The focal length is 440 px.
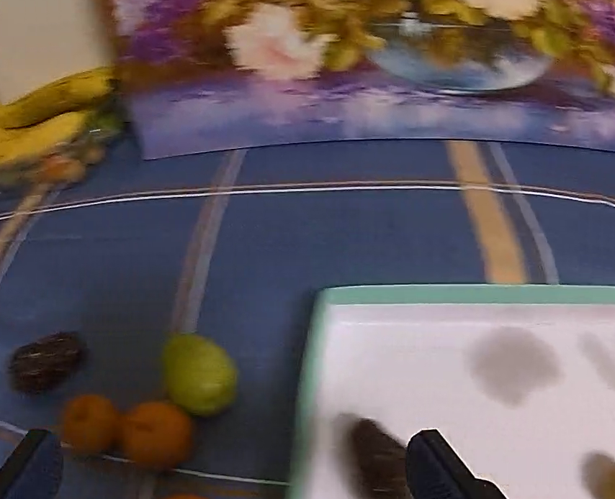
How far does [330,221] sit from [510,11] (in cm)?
24.6

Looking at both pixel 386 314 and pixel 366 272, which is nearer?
pixel 386 314

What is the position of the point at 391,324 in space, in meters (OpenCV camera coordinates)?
(0.049, 0.042, 0.250)

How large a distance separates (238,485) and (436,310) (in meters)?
0.144

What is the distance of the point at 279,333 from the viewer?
0.258 m

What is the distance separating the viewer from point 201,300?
11.05 inches

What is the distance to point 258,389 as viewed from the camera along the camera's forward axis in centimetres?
23.4

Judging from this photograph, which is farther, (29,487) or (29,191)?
(29,191)

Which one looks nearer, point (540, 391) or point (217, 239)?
point (540, 391)

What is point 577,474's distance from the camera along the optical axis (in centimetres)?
17.6

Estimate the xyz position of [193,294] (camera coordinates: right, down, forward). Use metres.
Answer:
(-0.075, 0.029, 0.284)

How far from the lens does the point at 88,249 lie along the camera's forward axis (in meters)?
0.331

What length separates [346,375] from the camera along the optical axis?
9.15 inches

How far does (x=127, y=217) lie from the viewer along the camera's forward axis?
1.159 ft

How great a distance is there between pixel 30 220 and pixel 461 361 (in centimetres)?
40.0

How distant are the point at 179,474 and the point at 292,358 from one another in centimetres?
9.1

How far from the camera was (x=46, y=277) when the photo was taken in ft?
1.037

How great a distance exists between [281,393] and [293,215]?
141mm

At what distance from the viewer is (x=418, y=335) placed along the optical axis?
24.5cm

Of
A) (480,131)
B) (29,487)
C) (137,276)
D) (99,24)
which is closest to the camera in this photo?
(29,487)

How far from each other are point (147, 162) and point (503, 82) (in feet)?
1.133

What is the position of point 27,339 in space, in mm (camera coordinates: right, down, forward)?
(-205, 62, 273)

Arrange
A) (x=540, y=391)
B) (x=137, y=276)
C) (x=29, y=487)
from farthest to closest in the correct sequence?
(x=137, y=276), (x=540, y=391), (x=29, y=487)
